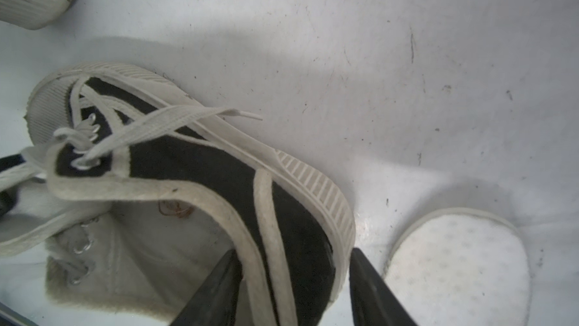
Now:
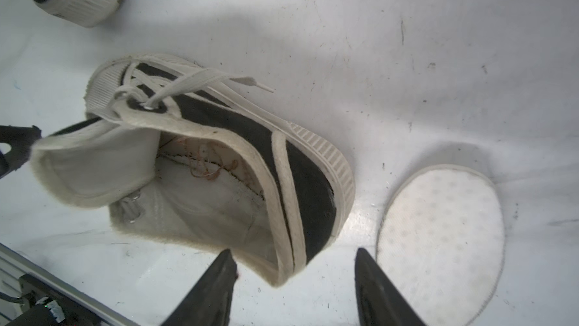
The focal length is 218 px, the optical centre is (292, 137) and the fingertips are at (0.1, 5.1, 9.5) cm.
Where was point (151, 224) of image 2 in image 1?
[101, 282]
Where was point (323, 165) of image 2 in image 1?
[319, 213]
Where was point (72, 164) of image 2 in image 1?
out of view
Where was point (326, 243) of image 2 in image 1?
[324, 312]
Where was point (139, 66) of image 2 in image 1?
[90, 82]
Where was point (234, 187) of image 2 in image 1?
[211, 227]
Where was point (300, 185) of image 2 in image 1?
[291, 246]
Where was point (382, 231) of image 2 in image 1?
[386, 278]
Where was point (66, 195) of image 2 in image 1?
out of view
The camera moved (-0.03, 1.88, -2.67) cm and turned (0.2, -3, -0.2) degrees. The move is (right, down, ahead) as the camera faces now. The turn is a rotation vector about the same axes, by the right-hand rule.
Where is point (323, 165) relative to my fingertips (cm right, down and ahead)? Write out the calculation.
In image 1: (319, 213)
Lens distortion: small
Corrected for the turn = (319, 213) rotated by (-0.2, 3, 0.2) degrees = (330, 215)
Disparity in y = 215 - 165 = 50 px
Pixels from centre = 215 - 137 = 78 px
Depth = (focal length × move down - pixels from centre × move ahead) / disparity = (218 × 1.88 - 78 × (-2.67)) / 50 = (409.84 - (-208.26)) / 50 = 618.1 / 50 = 12.4 cm
Right of the camera = (x - centre x) × depth / focal length = (323 - 292) × 12.4 / 218 = 1.8 cm
Down from the camera = (y - centre y) × depth / focal length = (165 - 137) × 12.4 / 218 = 1.6 cm
From the fingertips = (right, down, depth) - fingertips = (1.8, 1.6, 12.4) - (0.1, 5.1, 9.5) = (1.7, -3.5, 2.9) cm
Between the fingers? no
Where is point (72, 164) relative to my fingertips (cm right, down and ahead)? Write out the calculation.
In image 1: out of view, so can't triangulate
Depth ≈ 12.4 cm
Right of the camera ≈ -12.6 cm
Down from the camera ≈ 1.4 cm
From the fingertips = (right, down, depth) - fingertips = (-12.6, 1.4, 12.4) - (0.1, 5.1, 9.5) = (-12.7, -3.7, 2.9) cm
Between the fingers? no
